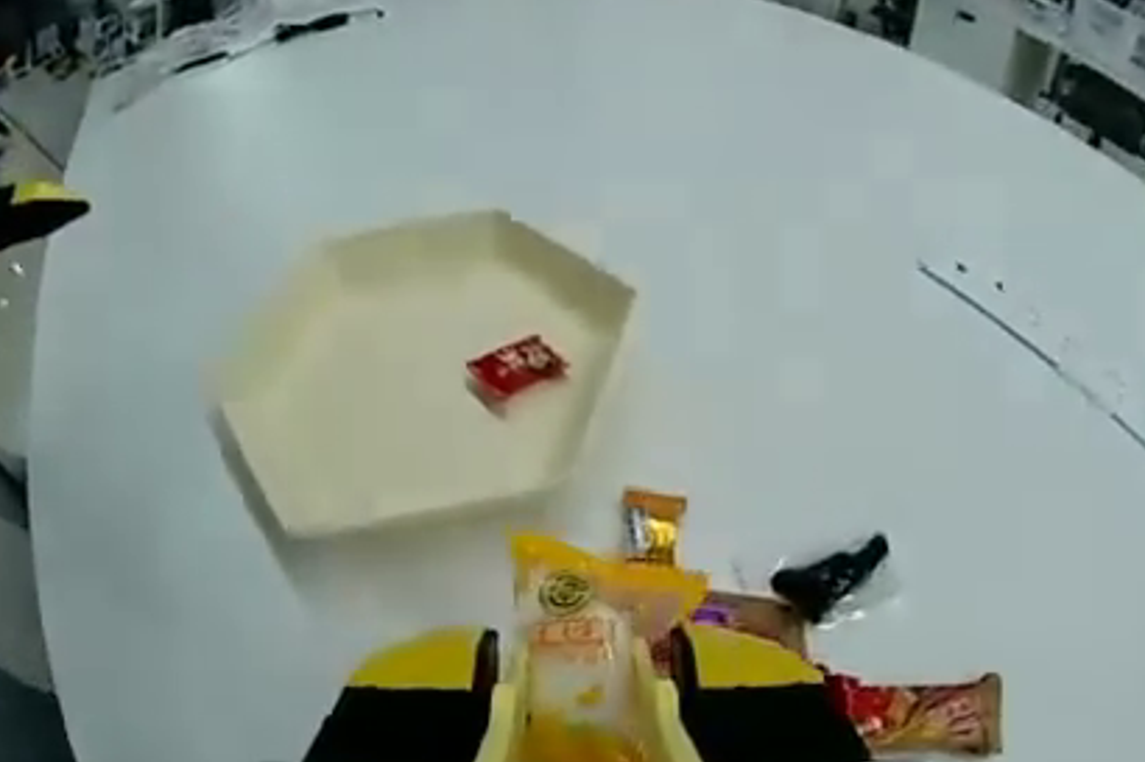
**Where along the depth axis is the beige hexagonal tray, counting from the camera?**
Roughly 285 millimetres.

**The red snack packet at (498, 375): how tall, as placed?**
Its top is 18 millimetres up.

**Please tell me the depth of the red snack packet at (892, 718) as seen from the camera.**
Close to 169 millimetres.

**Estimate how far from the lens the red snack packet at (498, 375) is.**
It's about 281 millimetres away.

